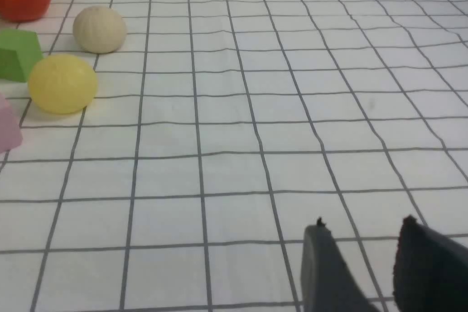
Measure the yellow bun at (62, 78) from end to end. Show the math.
Physical size ~ 4.9 cm
Edges: (62, 54), (62, 113)
Size in pixels = 113 - 54 = 59 px
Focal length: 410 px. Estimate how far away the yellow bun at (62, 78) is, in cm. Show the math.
Depth = focal length * physical size / size in pixels = 410 * 4.9 / 59 = 34.1 cm
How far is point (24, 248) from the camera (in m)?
0.25
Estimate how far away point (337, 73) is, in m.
0.40
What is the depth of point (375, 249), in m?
0.25
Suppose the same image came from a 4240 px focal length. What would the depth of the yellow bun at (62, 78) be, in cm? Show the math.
Depth = focal length * physical size / size in pixels = 4240 * 4.9 / 59 = 352.1 cm
